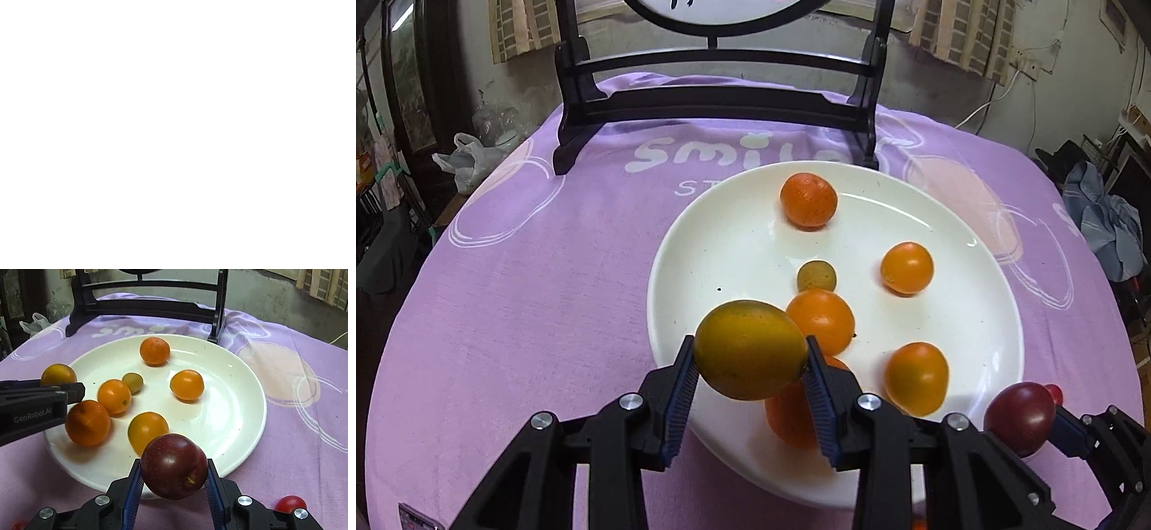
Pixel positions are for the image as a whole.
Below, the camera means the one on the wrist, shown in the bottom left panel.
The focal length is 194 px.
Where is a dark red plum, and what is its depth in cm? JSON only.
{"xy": [173, 465], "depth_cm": 9.6}
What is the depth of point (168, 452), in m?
0.099
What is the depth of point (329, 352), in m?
0.321
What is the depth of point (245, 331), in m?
0.361
